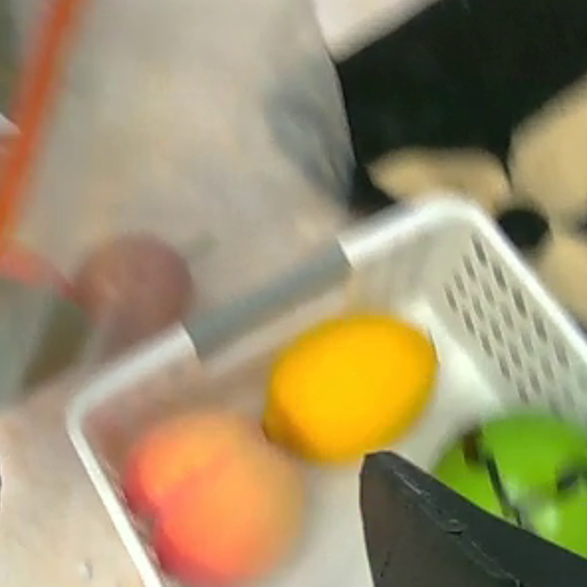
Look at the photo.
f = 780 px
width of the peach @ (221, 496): 0.07 m
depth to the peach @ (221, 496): 0.32 m
